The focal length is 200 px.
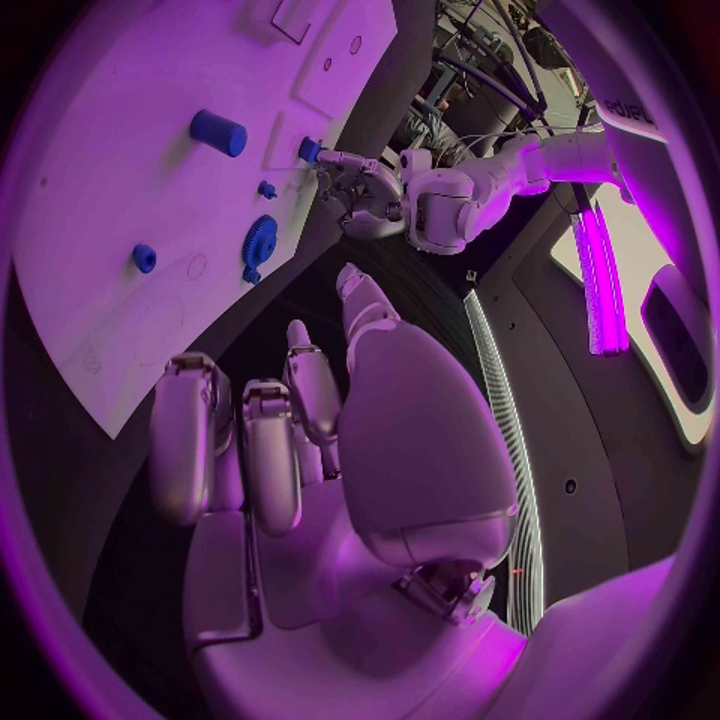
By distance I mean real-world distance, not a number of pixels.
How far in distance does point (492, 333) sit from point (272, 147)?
7.788 feet

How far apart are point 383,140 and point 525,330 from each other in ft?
6.158

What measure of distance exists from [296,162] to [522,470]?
1654 millimetres

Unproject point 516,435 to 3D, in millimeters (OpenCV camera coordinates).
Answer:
(1198, 446, 1173)

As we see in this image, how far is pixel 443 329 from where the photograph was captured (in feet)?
6.049

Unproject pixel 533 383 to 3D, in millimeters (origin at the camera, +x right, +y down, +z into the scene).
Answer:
(1416, 145, 1231)

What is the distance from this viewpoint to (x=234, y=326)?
0.321 m

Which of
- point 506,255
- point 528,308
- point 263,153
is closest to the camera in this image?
point 263,153

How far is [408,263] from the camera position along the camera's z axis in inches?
86.76

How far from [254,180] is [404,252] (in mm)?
2418

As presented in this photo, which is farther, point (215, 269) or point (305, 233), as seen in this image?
point (305, 233)

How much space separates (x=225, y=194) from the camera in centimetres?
13.7

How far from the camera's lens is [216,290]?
20.5 centimetres

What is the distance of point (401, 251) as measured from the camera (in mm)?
2278

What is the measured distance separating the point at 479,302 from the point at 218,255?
285.8 centimetres

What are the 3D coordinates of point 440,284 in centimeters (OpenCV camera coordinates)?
(112.1, -80.0, 244.2)

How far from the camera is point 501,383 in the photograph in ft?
5.015

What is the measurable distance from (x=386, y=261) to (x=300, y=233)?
1657mm

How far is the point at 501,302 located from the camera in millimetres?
1967

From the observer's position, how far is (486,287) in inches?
91.77

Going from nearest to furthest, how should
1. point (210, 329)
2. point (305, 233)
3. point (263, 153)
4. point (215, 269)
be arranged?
point (263, 153) → point (215, 269) → point (210, 329) → point (305, 233)

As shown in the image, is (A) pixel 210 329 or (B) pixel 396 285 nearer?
(A) pixel 210 329

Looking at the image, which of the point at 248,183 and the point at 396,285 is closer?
the point at 248,183
